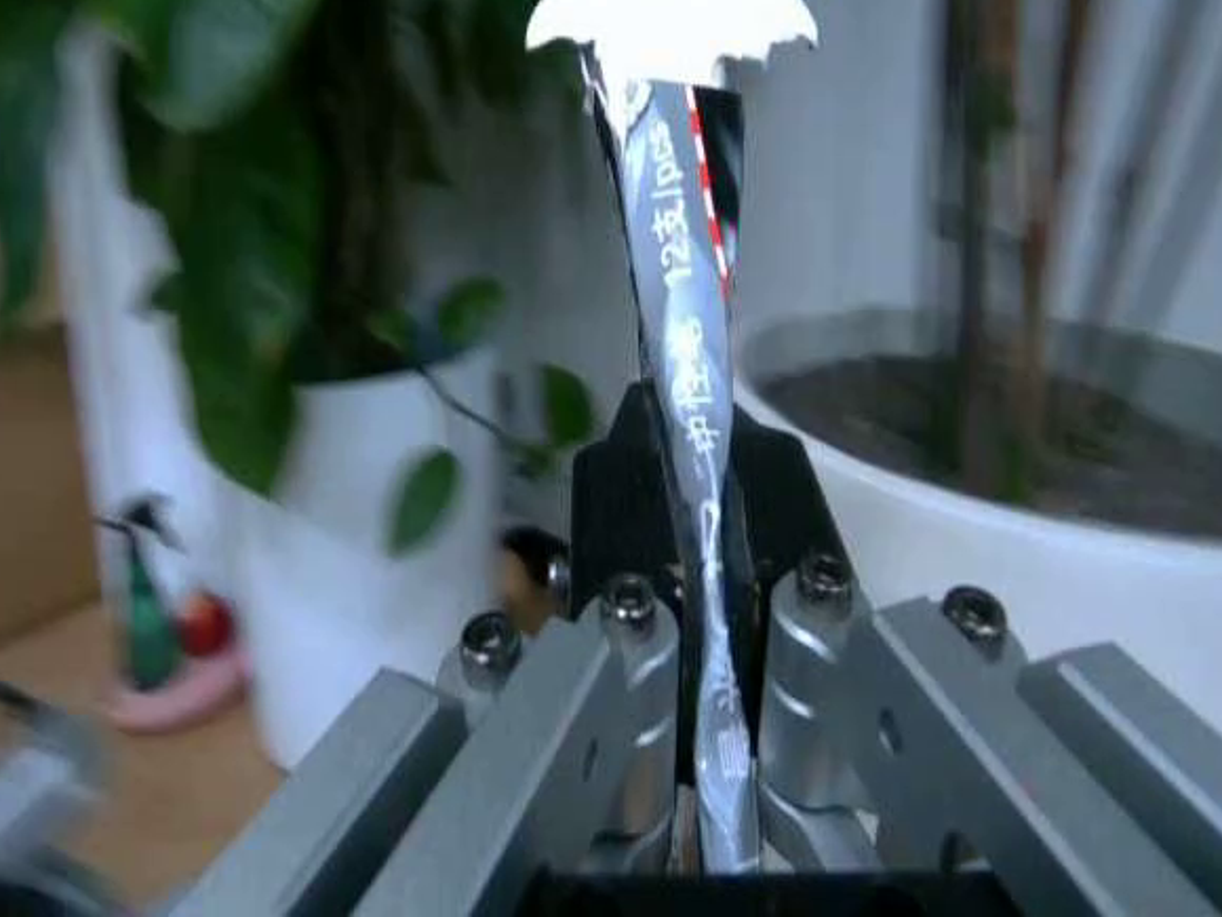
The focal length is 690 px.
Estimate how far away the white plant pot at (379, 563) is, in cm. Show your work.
Real span ~ 32.0 cm
Endpoints: (237, 586), (493, 546)
Span in pixels = sqrt((493 - 237)**2 + (586 - 546)**2) = 259 px
Distance from the camera = focal length * real span / span in pixels = 690 * 32.0 / 259 = 85.3 cm
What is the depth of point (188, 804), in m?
0.867
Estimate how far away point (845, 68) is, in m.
0.811
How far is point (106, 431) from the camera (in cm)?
102.8
